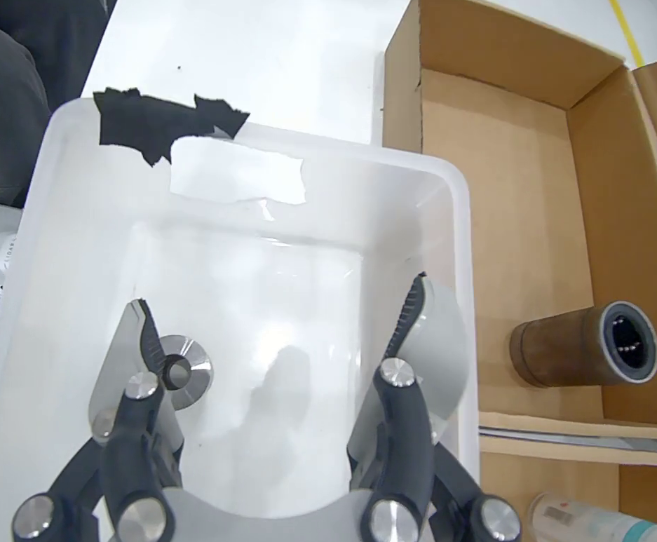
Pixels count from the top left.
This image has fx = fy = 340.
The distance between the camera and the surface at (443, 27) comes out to 30.1cm.
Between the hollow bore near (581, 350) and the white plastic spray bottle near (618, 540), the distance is 10.8cm.
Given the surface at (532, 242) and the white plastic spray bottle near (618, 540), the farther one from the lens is the surface at (532, 242).
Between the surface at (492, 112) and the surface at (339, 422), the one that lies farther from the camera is the surface at (492, 112).
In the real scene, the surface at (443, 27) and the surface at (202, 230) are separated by 26.8cm, point to point.
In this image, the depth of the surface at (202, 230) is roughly 23.2cm.
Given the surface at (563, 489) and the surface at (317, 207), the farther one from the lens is the surface at (563, 489).
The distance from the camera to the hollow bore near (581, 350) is 21.8cm.
